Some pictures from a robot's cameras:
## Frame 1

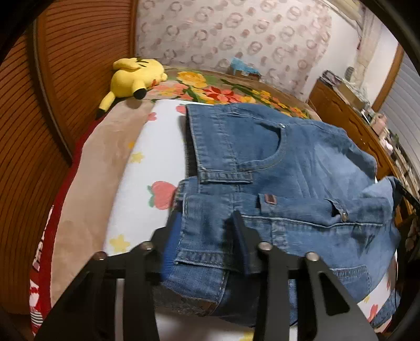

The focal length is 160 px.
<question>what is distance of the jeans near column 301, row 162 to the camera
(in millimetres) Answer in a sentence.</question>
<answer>Measured from the camera, the jeans near column 301, row 162 are 211 mm away.</answer>
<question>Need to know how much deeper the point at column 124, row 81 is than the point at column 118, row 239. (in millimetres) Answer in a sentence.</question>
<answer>Taking the point at column 118, row 239 as the reference, the point at column 124, row 81 is farther away by 447 mm.</answer>
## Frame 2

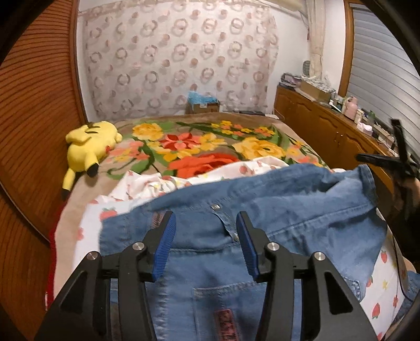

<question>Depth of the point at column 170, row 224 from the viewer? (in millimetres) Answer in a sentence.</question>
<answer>Relative to the camera, the point at column 170, row 224 sits at a depth of 104 mm.</answer>
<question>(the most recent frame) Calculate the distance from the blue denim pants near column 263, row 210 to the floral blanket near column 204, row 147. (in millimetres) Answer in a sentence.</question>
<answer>In the real scene, the blue denim pants near column 263, row 210 and the floral blanket near column 204, row 147 are separated by 721 mm, point to point.</answer>
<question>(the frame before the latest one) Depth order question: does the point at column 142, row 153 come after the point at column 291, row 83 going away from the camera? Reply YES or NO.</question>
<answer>NO</answer>
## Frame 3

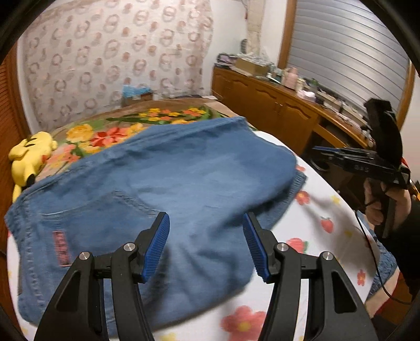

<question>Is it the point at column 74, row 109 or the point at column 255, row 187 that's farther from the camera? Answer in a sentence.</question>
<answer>Of the point at column 74, row 109 and the point at column 255, row 187, the one with the larger depth is the point at column 74, row 109.</answer>
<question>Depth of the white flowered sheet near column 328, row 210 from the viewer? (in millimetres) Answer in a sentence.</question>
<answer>The image puts the white flowered sheet near column 328, row 210 at a depth of 244 mm.</answer>
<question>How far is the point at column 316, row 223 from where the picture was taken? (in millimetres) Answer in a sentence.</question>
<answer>In camera coordinates, the point at column 316, row 223 has a depth of 223 mm.</answer>
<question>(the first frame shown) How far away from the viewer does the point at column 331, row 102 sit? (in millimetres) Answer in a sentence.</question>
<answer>Looking through the camera, the point at column 331, row 102 is about 1322 mm away.</answer>
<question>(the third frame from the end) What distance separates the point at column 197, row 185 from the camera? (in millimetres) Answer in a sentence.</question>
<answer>The point at column 197, row 185 appears at a camera distance of 164 mm.</answer>
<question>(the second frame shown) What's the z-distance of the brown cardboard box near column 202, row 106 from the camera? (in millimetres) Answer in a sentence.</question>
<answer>The range from the camera to the brown cardboard box near column 202, row 106 is 1584 mm.</answer>
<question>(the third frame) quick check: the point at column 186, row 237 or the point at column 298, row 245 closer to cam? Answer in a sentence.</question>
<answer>Between the point at column 186, row 237 and the point at column 298, row 245, the lens is nearest to the point at column 186, row 237.</answer>
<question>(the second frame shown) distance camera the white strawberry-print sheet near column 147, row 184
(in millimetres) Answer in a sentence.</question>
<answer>The camera sees the white strawberry-print sheet near column 147, row 184 at a depth of 549 mm.</answer>
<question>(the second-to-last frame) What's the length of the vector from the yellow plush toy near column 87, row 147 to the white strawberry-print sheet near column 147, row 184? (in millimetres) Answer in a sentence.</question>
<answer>Between the yellow plush toy near column 87, row 147 and the white strawberry-print sheet near column 147, row 184, the distance is 372 mm.</answer>
